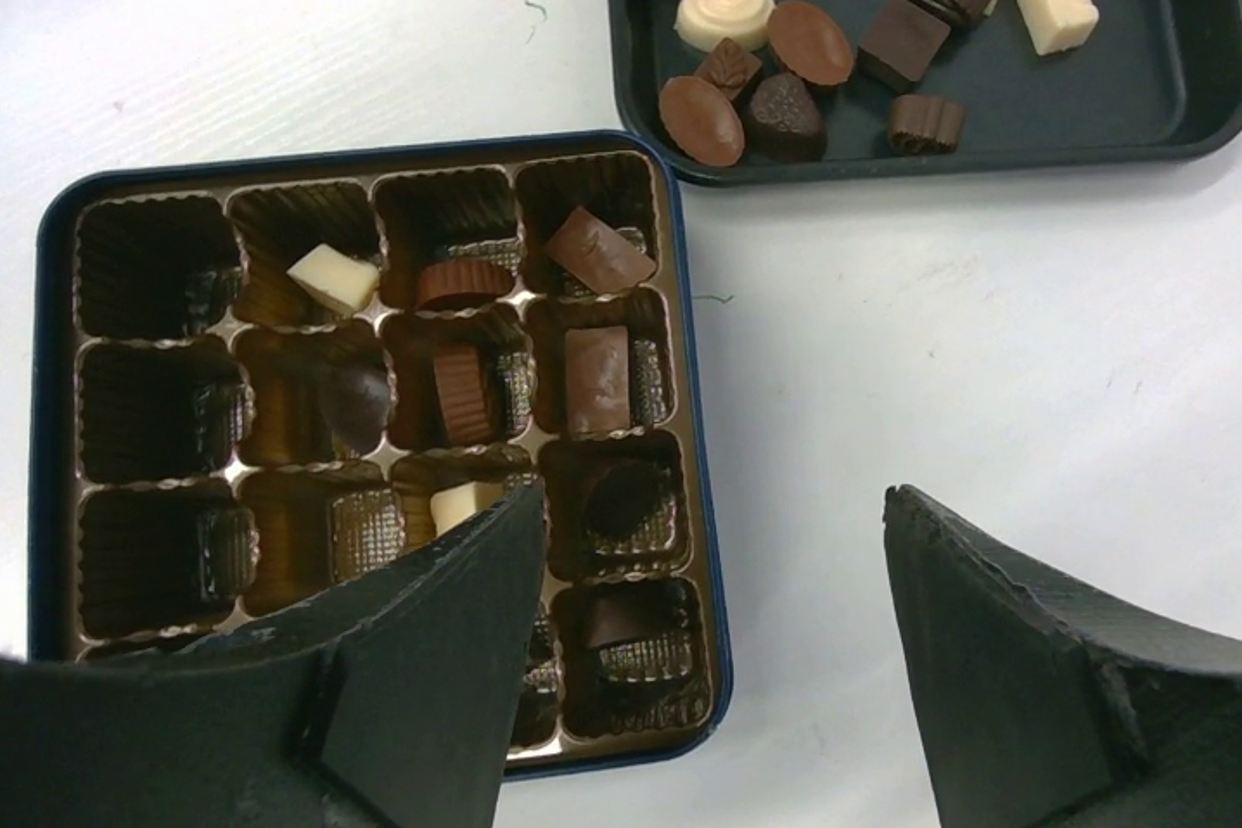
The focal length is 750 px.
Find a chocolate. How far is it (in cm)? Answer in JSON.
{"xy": [696, 111], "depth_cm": 26.8}
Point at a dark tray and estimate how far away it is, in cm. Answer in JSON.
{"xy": [1149, 94], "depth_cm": 29.7}
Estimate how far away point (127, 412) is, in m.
0.22
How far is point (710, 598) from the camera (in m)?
0.21
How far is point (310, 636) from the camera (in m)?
0.07
